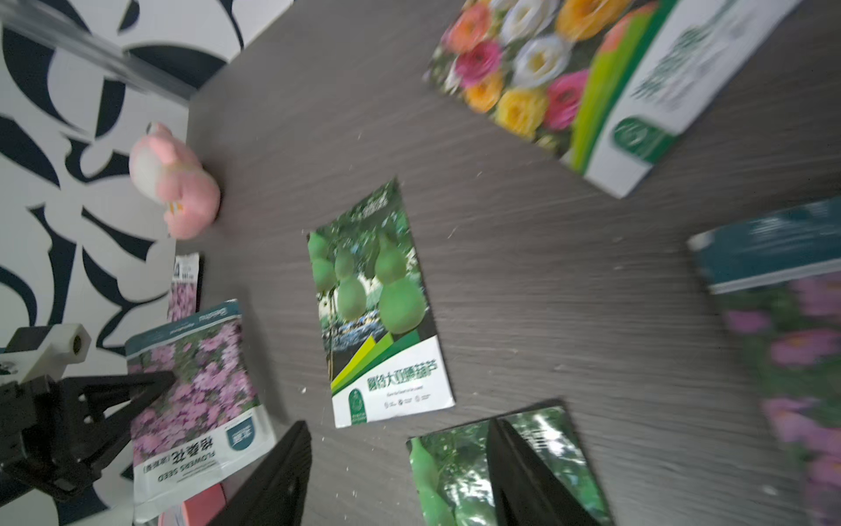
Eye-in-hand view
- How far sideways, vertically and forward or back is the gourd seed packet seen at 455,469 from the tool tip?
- 3.2 centimetres to the right, 11.2 centimetres down, 5.6 centimetres forward
